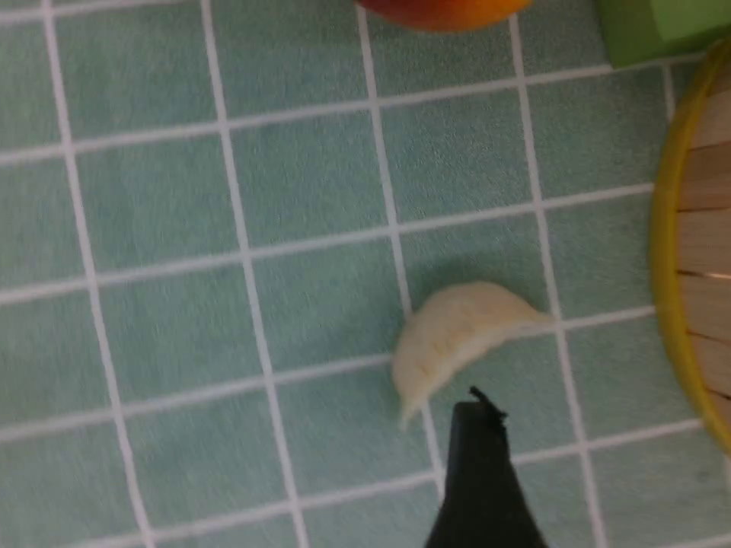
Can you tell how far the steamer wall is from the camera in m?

~0.195 metres

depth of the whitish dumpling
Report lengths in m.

~0.214 metres

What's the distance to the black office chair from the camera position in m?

The camera can't see the black office chair from here.

